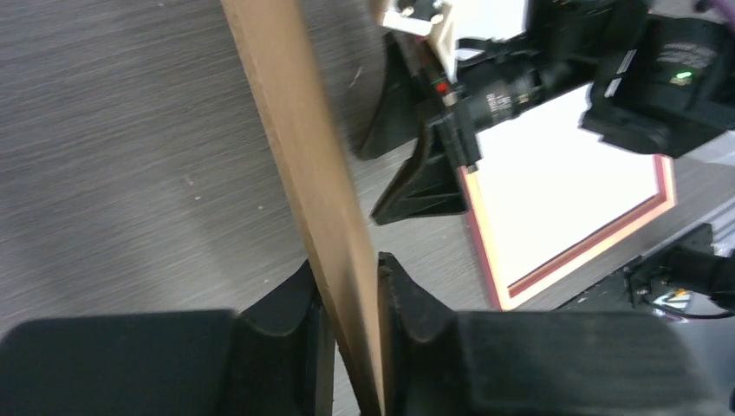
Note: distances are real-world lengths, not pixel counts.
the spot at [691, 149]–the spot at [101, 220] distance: 441 millimeters
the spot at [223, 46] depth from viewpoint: 326 millimeters
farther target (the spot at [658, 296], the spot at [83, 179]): the spot at [658, 296]
